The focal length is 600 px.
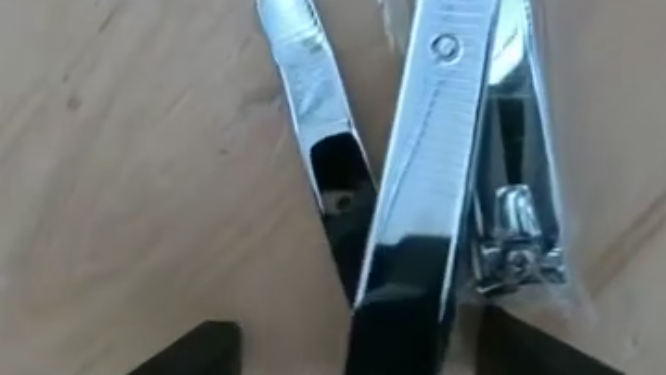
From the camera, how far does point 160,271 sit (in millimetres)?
107

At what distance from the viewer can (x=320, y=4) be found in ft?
0.324

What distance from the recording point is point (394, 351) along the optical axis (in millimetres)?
92

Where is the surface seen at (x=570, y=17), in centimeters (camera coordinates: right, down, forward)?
(3.8, -2.7, 10.0)

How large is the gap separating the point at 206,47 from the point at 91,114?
0.023 metres

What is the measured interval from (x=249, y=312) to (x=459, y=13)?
0.202ft

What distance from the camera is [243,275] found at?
10.7 centimetres

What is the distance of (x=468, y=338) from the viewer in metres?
0.107

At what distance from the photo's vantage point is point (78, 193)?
0.342ft

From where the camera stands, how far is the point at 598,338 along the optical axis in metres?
0.109

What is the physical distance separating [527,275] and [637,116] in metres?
0.032

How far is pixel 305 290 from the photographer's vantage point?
107 millimetres

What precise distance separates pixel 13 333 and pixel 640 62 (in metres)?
0.120

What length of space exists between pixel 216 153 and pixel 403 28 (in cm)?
3.7

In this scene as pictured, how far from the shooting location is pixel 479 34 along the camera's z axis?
0.092 metres

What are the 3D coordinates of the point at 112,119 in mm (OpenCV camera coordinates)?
(-38, -12, 102)

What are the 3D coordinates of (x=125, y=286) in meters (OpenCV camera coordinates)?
(-0.038, 0.018, 0.107)
